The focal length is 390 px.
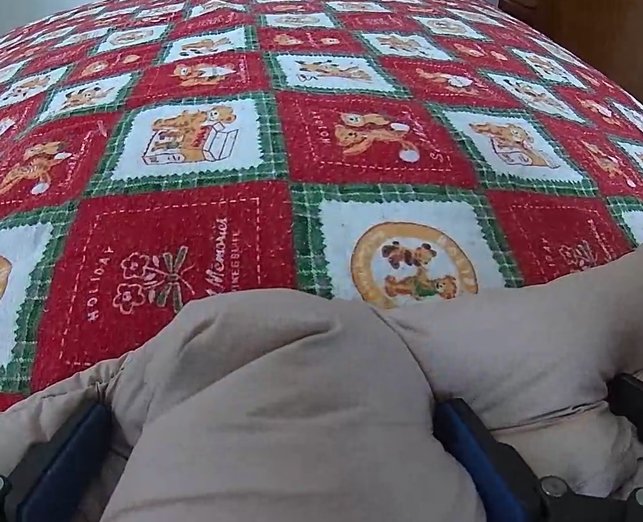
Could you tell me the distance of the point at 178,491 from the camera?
5.6 centimetres

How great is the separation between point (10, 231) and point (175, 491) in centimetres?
16.0

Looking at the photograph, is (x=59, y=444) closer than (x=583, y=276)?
Yes

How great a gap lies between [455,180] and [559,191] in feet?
0.24

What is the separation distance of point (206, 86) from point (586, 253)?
0.826 ft

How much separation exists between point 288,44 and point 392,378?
32.8 cm

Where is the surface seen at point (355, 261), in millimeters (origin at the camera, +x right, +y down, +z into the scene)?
(13, 0, 143)

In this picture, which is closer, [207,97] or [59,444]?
[59,444]

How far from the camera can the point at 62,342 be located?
4.30 inches

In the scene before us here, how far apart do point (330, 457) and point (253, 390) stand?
2.0cm

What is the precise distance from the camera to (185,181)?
0.16m

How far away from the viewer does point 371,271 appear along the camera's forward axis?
0.463ft

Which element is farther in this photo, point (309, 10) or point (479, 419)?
point (309, 10)

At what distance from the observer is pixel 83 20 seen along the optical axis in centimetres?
51.5

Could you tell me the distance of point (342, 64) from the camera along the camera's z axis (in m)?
0.28

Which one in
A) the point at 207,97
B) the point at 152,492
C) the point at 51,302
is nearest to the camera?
the point at 152,492

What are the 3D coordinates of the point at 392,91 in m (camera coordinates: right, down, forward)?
(0.052, -0.118, 0.249)

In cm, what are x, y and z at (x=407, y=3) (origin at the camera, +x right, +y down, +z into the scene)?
(15.1, -41.5, 51.2)

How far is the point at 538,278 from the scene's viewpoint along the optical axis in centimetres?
15.0

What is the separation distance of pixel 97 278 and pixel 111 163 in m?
0.08

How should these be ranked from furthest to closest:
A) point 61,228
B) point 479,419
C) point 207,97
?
point 207,97 → point 61,228 → point 479,419

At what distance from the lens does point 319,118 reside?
0.683 feet

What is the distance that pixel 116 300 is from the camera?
12.2cm
